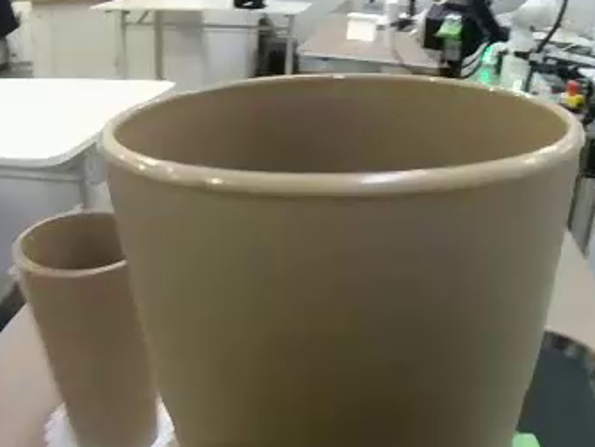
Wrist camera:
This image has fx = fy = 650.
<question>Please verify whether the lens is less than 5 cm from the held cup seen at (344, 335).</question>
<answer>no</answer>
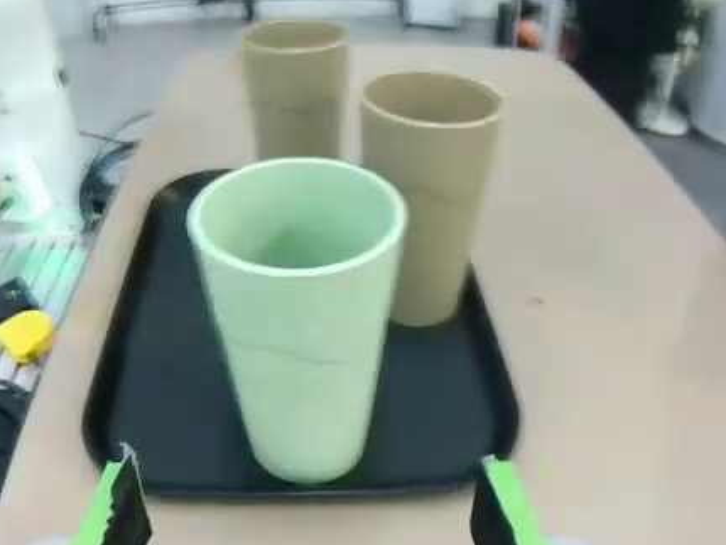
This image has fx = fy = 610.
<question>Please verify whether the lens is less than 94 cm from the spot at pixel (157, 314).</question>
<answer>yes</answer>
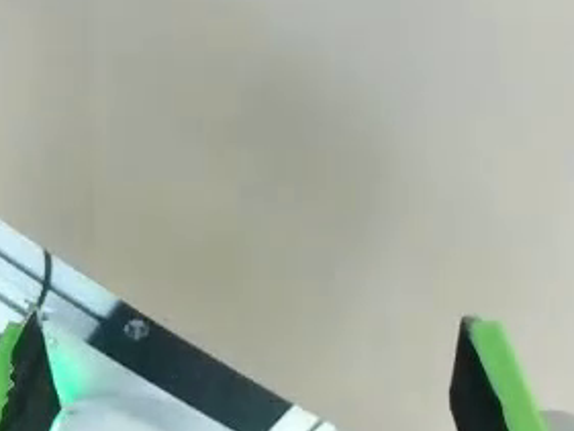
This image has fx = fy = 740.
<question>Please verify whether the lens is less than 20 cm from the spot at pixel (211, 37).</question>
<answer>no</answer>
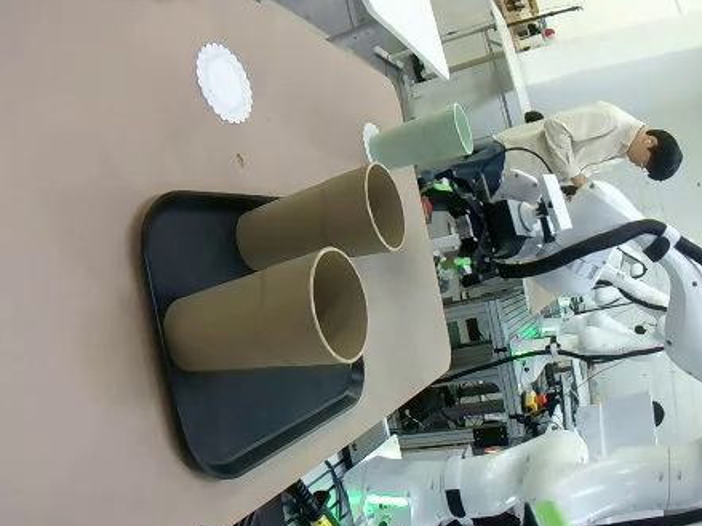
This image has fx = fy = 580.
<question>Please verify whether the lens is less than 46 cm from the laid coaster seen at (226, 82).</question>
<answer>no</answer>
